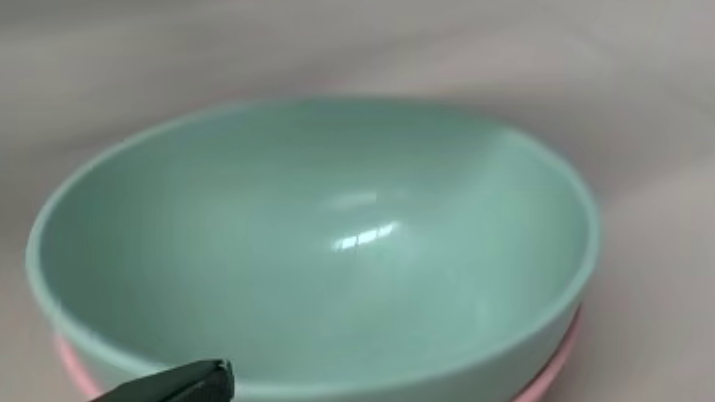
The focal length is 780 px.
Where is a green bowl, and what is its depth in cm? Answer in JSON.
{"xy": [385, 259], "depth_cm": 25.1}
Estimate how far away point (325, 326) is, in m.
0.25
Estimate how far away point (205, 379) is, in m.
0.09
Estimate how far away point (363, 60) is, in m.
0.38
